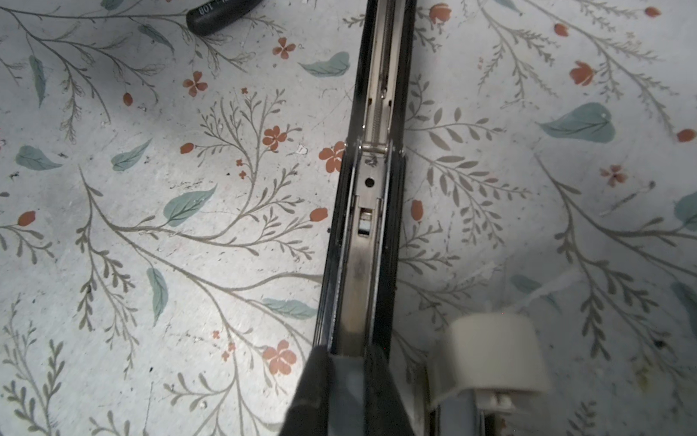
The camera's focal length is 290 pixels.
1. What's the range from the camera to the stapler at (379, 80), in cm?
~12.6 centimetres.
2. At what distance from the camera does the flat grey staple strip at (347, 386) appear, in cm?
~8.7 centimetres.
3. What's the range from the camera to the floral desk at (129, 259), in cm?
~15.6 centimetres.
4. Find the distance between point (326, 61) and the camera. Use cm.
~15.6 centimetres.
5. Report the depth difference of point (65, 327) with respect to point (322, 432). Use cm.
~9.2 centimetres.
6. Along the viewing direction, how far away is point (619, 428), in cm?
~12.7 centimetres.
